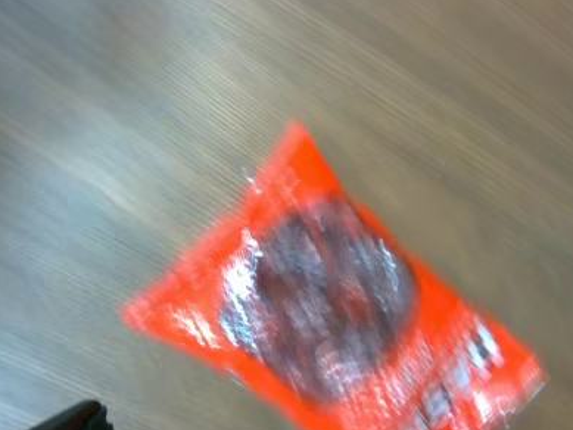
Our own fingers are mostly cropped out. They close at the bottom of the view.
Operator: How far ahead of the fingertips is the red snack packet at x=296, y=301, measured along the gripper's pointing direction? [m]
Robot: Something like 0.13 m.
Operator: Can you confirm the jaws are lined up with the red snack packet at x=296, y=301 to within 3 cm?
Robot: No
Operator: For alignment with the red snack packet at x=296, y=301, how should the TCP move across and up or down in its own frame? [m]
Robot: Shift 0.03 m left and 0.05 m down.
